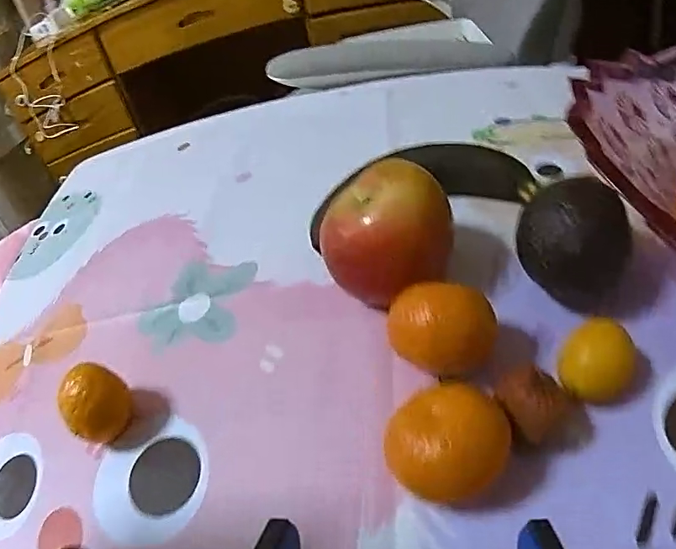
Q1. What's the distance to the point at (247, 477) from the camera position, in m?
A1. It's roughly 0.207 meters from the lens.

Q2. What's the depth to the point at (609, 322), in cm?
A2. Close to 18.8 centimeters.

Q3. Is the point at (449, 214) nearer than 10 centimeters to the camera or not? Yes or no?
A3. No.

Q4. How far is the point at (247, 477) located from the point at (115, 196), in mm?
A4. My estimate is 315 millimeters.

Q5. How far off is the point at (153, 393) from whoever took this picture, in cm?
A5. Maybe 25.5 centimeters.

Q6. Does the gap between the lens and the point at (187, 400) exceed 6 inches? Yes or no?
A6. Yes.

